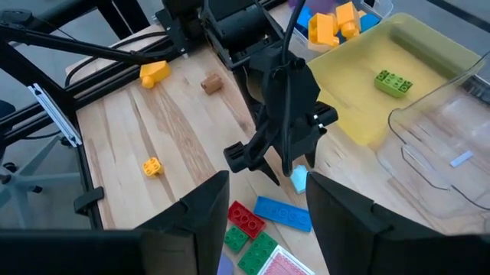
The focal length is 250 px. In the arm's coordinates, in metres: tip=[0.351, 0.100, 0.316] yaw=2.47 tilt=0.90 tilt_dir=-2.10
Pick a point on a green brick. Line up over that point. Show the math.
Green brick: at (262, 247)
Where the gripper would land: (289, 253)
Error right in the image: about -0.040 m
Error up in the image: about 0.009 m
Image right, in the arm's axes = (cos(yaw), sin(yaw)) = (cos(2.47), sin(2.47)) = (-0.783, 0.622)
Image up, in the arm's axes = (-sin(yaw), cos(yaw)) = (-0.622, -0.783)
Move = error right * image right + error up * image up = -0.040 * (-0.783, 0.622) + 0.009 * (-0.622, -0.783) = (0.026, -0.032) m
Goal = tip + move = (0.351, 0.100) + (0.026, -0.032) = (0.377, 0.068) m
Distance to move = sqrt(0.026^2 + (-0.032)^2) = 0.041 m
Lined up before moving (within 0.02 m)? 0.041 >= 0.02, so no
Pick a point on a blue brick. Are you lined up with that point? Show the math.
Blue brick: at (283, 213)
Where the gripper would land: (289, 253)
Error right in the image: about -0.005 m
Error up in the image: about 0.061 m
Image right, in the arm's axes = (cos(yaw), sin(yaw)) = (cos(2.47), sin(2.47)) = (-0.783, 0.622)
Image up, in the arm's axes = (-sin(yaw), cos(yaw)) = (-0.622, -0.783)
Move = error right * image right + error up * image up = -0.005 * (-0.783, 0.622) + 0.061 * (-0.622, -0.783) = (-0.034, -0.051) m
Goal = tip + move = (0.351, 0.100) + (-0.034, -0.051) = (0.317, 0.049) m
Distance to move = sqrt((-0.034)^2 + (-0.051)^2) = 0.061 m
Lined up (within 0.02 m)? 0.061 >= 0.02, so no
